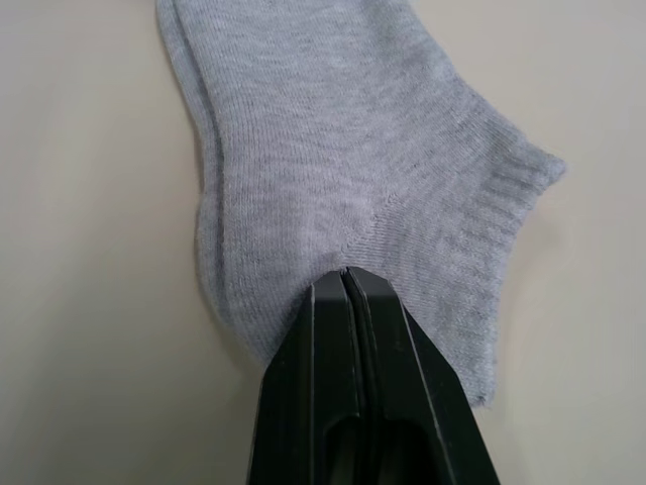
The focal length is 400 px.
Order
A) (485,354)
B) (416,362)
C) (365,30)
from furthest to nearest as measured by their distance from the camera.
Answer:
(365,30) → (485,354) → (416,362)

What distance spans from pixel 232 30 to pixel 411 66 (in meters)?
0.057

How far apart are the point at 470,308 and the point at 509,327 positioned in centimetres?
1.9

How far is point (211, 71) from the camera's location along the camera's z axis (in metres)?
0.115

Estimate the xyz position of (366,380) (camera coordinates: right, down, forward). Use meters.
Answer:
(0.007, 0.021, 0.060)

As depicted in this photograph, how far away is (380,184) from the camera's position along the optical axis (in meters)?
0.108

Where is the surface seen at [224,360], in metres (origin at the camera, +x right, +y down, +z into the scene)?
(-0.023, 0.029, 0.094)

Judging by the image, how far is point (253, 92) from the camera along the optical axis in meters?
0.111

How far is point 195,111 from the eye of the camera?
117mm

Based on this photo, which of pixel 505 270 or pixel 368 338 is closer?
pixel 368 338

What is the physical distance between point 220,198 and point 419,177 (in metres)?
0.055

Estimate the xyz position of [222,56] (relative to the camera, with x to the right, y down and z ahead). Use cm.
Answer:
(-3.0, -5.5, 11.8)

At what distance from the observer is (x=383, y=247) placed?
10.4cm

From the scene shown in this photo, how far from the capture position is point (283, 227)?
0.093m

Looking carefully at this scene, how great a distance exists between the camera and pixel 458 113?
0.116 metres

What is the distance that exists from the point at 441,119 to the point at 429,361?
0.078 m

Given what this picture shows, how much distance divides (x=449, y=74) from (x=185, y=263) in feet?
0.313

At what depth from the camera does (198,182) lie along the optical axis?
0.113 metres

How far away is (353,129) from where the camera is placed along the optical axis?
0.372 feet

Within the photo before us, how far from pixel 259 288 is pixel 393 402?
0.042 metres

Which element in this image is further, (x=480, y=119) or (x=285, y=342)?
(x=480, y=119)

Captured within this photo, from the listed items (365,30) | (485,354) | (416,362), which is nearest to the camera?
(416,362)
